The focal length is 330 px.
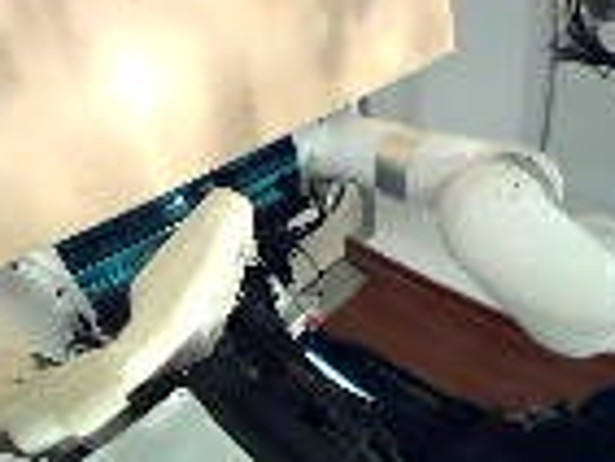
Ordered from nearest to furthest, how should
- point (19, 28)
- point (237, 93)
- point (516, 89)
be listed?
point (19, 28), point (237, 93), point (516, 89)

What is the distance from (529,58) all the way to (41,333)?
1278mm

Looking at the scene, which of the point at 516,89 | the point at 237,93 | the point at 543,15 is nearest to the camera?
the point at 237,93

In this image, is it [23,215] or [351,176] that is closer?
[23,215]

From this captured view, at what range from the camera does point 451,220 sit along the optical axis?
28.4 centimetres

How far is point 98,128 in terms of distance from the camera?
9.47 inches

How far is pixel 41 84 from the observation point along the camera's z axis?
0.193 meters

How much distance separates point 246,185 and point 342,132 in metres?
0.148

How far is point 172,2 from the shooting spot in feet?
0.726

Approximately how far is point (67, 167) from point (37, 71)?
84mm

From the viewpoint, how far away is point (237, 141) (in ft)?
1.114

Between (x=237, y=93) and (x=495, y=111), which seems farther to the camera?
(x=495, y=111)

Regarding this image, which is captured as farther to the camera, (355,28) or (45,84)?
(355,28)

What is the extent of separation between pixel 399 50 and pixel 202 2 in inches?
13.75

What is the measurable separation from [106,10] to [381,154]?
0.331 meters

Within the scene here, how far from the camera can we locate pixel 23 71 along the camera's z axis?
17.9 cm

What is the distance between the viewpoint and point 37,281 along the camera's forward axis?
28.5 centimetres

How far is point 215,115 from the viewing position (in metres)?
0.308

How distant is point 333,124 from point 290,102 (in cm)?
10.0

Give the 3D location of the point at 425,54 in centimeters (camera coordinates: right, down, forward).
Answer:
(22.5, -30.7, 52.8)

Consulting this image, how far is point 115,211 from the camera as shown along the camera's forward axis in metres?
0.286

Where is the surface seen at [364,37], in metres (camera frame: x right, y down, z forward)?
(0.083, -0.260, 0.397)

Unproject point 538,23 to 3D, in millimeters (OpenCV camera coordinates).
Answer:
(746, -562, 755)
